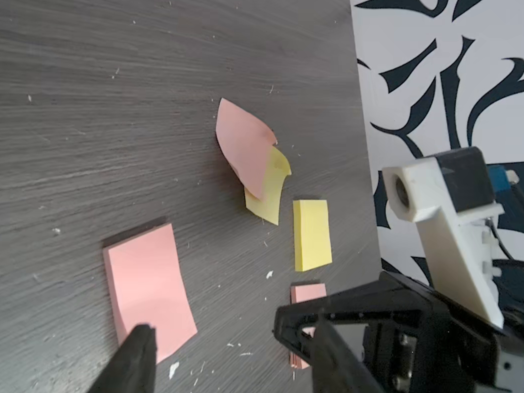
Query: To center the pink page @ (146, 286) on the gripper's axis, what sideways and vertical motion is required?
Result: Move 5.4 centimeters left and 8.9 centimeters down.
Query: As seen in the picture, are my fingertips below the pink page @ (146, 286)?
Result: Yes.
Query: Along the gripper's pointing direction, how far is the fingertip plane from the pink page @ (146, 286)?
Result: That'd be 10.2 centimeters.
